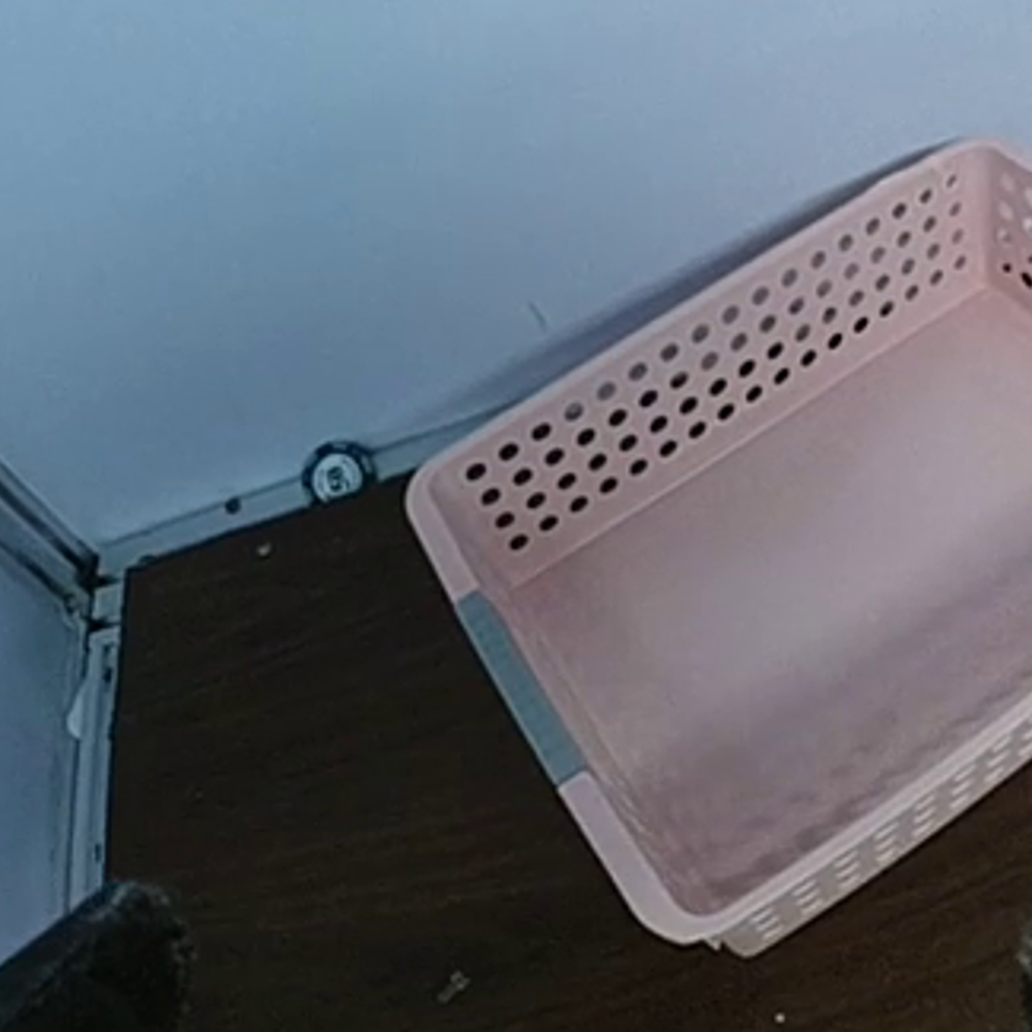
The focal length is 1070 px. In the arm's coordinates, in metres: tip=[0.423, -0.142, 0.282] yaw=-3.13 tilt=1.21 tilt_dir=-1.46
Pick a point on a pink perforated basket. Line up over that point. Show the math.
Pink perforated basket: at (833, 541)
Where the gripper would land: below the image
Error right in the image ≈ 0.028 m
Error up in the image ≈ 0.229 m
Image right, in the arm's axes = (cos(yaw), sin(yaw)) = (cos(-3.13), sin(-3.13)) = (-1.000, -0.012)
Image up, in the arm's axes = (-sin(yaw), cos(yaw)) = (0.012, -1.000)
Move = error right × image right + error up × image up = 0.028 × (-1.000, -0.012) + 0.229 × (0.012, -1.000) = (-0.025, -0.229) m
Target = tip + move = (0.423, -0.142) + (-0.025, -0.229) = (0.398, -0.371) m
Distance to move = √((-0.025)² + (-0.229)²) = 0.230 m
Lined up already (within 0.02 m)? 0.230 ≥ 0.02, so no
